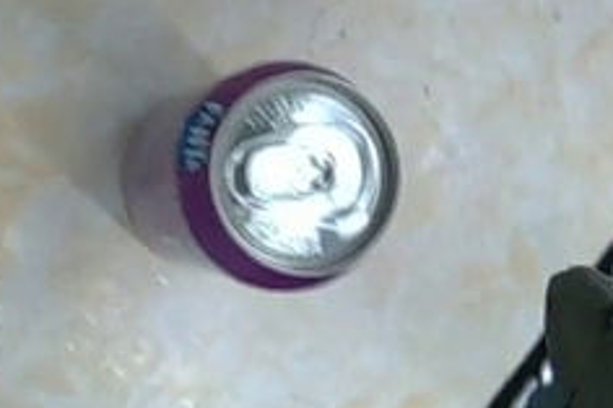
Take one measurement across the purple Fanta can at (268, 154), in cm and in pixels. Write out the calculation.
Physical size ≈ 6.0 cm
Endpoints: (228, 274), (299, 62)
Apparent size = √((299 - 228)² + (274 - 62)²) = 224 px
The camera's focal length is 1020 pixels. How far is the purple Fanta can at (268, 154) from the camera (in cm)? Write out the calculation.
Distance = focal length · physical size / apparent size = 1020 · 6.0 / 224 = 27.3 cm
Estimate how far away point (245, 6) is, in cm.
38.9
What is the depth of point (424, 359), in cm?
40.9
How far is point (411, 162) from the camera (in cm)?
40.9
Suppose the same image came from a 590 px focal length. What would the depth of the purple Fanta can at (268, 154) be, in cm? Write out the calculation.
Distance = focal length · physical size / apparent size = 590 · 6.0 / 224 = 15.8 cm
